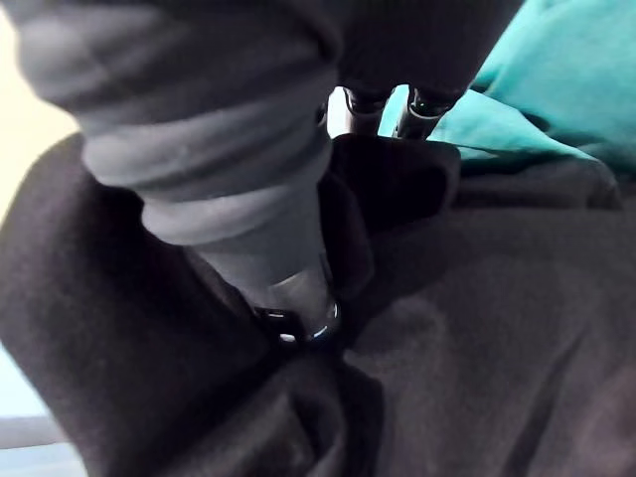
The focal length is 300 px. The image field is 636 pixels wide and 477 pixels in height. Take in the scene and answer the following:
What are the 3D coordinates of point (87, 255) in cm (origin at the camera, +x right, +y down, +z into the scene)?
(-4.6, 0.1, 6.1)

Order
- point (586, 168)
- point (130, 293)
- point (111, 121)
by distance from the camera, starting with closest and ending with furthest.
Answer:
point (111, 121), point (130, 293), point (586, 168)

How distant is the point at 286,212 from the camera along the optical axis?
0.061 meters

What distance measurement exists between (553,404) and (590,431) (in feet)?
0.048

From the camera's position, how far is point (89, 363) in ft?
0.199

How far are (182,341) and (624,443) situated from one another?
0.438 ft

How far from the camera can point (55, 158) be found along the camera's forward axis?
64mm

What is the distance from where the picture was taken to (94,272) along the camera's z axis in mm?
62

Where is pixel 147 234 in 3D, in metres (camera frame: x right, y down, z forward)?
(-0.037, -0.004, 0.069)

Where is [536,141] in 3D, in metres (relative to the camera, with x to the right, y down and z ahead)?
(0.091, -0.044, 0.121)

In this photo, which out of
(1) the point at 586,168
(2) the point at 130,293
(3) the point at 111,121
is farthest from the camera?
(1) the point at 586,168

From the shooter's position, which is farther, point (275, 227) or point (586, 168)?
point (586, 168)

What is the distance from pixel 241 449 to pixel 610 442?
111 mm

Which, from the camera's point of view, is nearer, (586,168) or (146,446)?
(146,446)

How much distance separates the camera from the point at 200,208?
0.056m

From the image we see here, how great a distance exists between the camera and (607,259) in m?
0.109

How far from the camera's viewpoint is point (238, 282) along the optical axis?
7.2 cm

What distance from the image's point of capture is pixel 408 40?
0.057m

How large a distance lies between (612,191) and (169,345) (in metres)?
0.166

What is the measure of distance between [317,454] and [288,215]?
0.064 m

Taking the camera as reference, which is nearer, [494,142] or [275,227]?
[275,227]

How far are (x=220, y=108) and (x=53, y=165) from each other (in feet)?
0.144

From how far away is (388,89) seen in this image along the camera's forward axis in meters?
0.077
